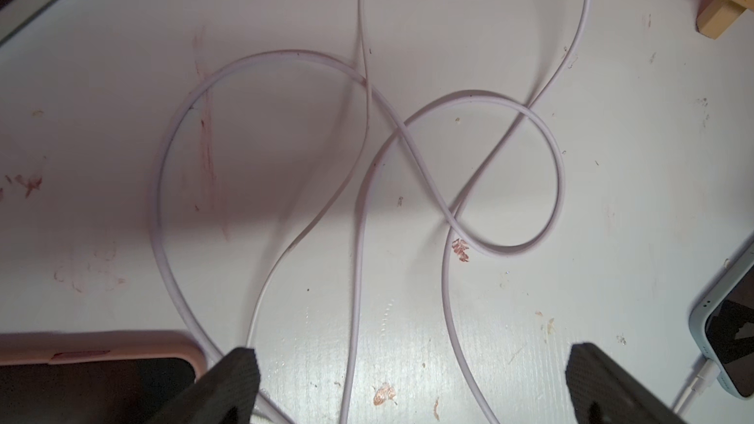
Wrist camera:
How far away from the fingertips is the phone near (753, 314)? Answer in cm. 31.2
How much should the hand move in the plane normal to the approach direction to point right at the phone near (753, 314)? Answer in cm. 26.4 right, then 11.8 down
